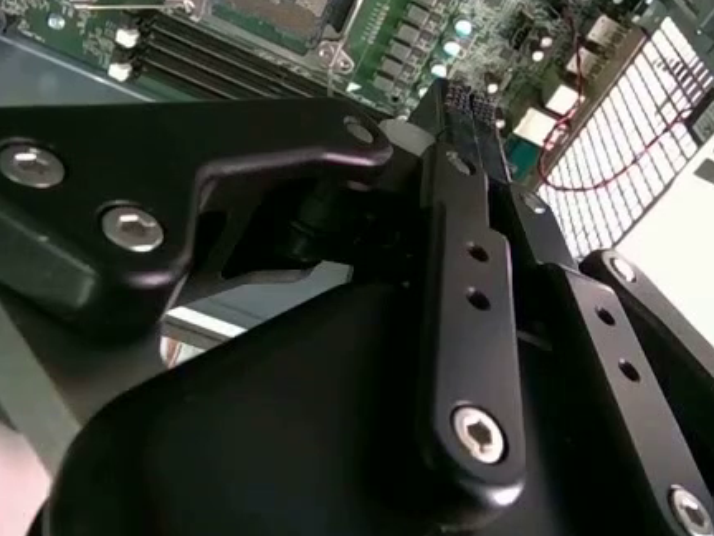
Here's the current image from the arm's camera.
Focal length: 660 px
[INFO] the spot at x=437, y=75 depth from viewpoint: 13.4 inches.
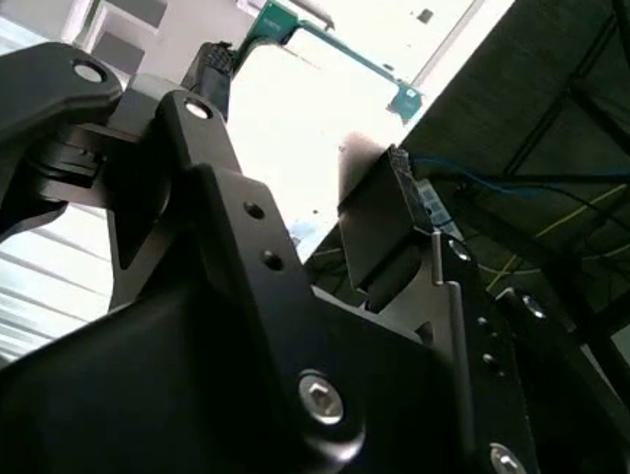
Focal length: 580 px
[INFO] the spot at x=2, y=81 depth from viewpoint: 3.4 inches.
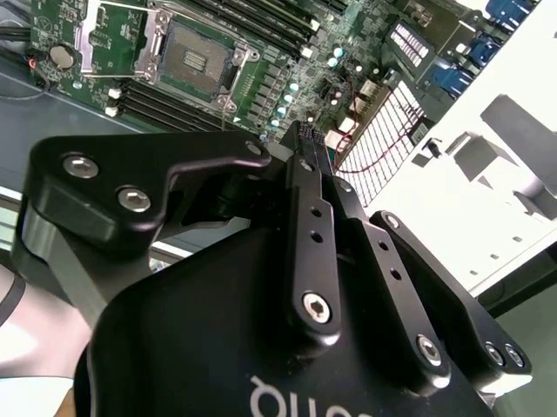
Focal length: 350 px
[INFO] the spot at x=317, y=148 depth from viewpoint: 6.1 inches.
